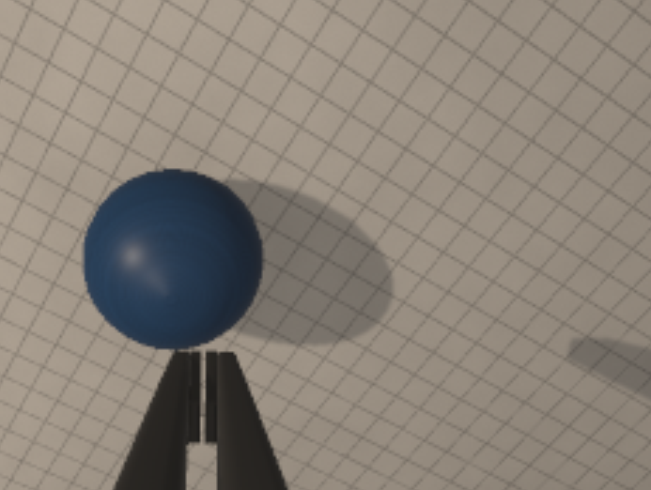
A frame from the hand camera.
(1) What's the camera's distance to the ball at (173,260) in meters? Round it.
Solution: 0.17
(2) Which is more close to camera, the spot at pixel (145,128) or the spot at pixel (80,485)?
Solution: spot at pixel (145,128)
(3) How far back from the lens is the spot at pixel (190,333) in meters? Round it.
Solution: 0.18
(4) Does the spot at pixel (255,285) sit beyond the 0.13 m mark from the camera? Write 1 for yes and 0 for no.
Solution: 1
